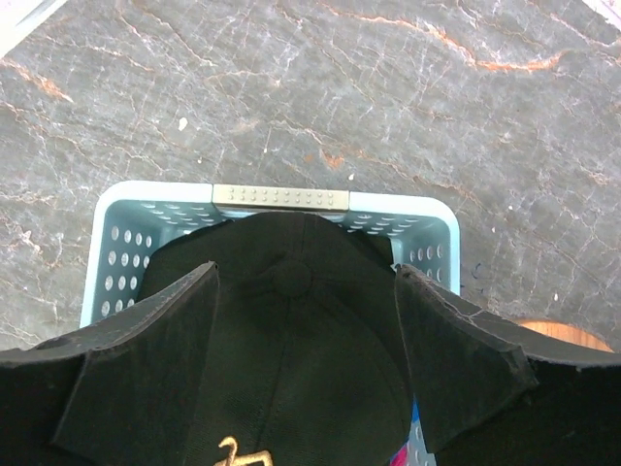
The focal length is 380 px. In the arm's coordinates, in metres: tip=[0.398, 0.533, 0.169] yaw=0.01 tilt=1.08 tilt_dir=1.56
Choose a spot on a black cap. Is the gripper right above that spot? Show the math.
Black cap: pixel (305, 387)
Going straight down, the gripper lands at: (301, 283)
Error right in the image ≈ 0.002 m
Error up in the image ≈ -0.052 m
Image right, in the arm's axes = (cos(yaw), sin(yaw)) = (cos(0.01), sin(0.01)) = (1.000, 0.010)
Image up, in the arm's axes = (-sin(yaw), cos(yaw)) = (-0.010, 1.000)
Move = error right × image right + error up × image up = 0.002 × (1.000, 0.010) + (-0.052) × (-0.010, 1.000) = (0.003, -0.052) m
New position = tip + move = (0.398, 0.533) + (0.003, -0.052) = (0.401, 0.481) m
Length of the move = √(0.003² + (-0.052)²) = 0.052 m
Lined up (within 0.02 m)? 0.052 ≥ 0.02, so no
